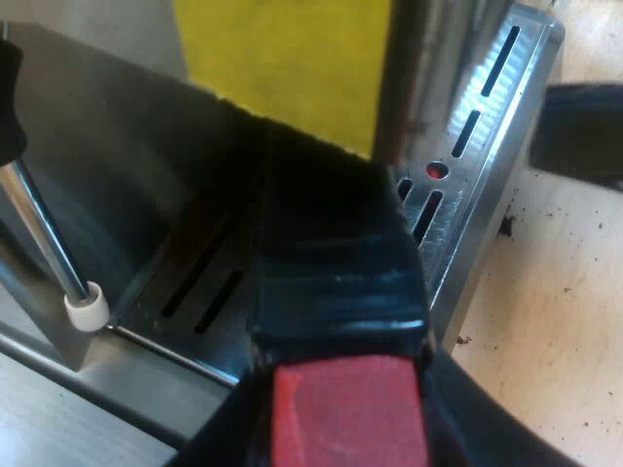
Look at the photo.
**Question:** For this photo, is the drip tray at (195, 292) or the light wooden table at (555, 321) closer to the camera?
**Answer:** the drip tray

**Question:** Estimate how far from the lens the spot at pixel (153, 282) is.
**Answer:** 24.3 cm

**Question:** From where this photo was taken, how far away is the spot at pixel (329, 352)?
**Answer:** 8.7 cm

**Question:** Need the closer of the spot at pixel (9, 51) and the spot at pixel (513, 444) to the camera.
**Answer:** the spot at pixel (513, 444)

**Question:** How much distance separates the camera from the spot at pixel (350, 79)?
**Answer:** 6.3 cm

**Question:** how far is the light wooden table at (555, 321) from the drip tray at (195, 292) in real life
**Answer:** 18.7 cm

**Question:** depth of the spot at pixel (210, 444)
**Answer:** 8.0 cm

